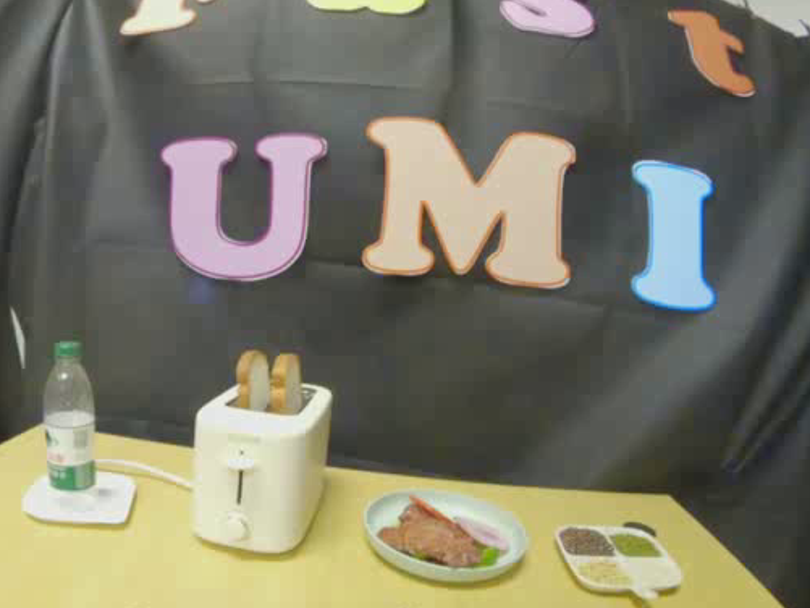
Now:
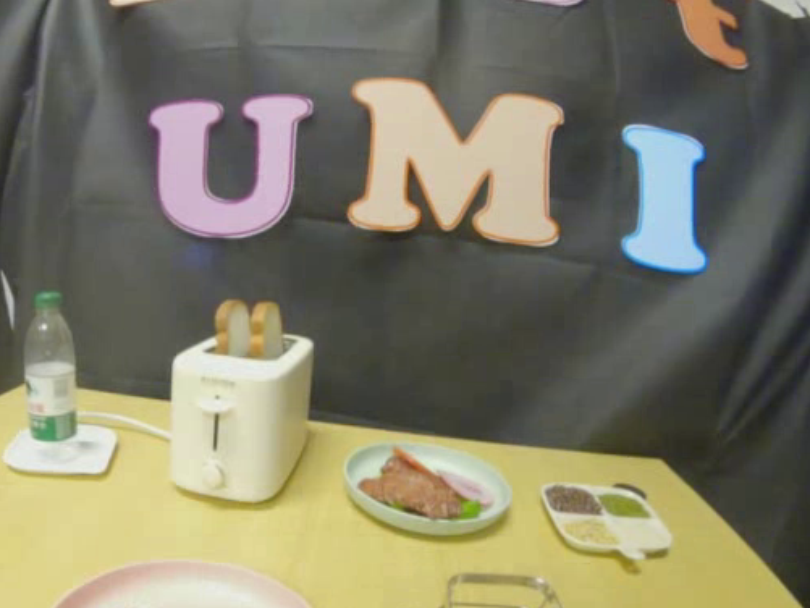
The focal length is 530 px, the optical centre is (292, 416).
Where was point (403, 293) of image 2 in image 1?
[417, 337]
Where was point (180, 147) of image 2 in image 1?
[192, 187]
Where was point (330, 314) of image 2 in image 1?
[345, 359]
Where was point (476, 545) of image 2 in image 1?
[494, 591]
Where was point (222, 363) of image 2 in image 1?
[246, 418]
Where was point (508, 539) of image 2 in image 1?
[525, 583]
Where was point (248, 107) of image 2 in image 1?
[261, 146]
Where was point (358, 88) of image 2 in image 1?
[372, 127]
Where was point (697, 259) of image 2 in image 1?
[705, 296]
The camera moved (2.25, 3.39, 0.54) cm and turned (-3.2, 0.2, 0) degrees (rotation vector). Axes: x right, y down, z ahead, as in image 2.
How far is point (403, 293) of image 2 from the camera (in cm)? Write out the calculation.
In image 1: (417, 337)
Lens distortion: too large to triangulate
Estimated depth ≈ 83.0 cm
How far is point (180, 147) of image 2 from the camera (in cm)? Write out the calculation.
In image 1: (192, 187)
Lens distortion: too large to triangulate
Estimated depth ≈ 79.4 cm
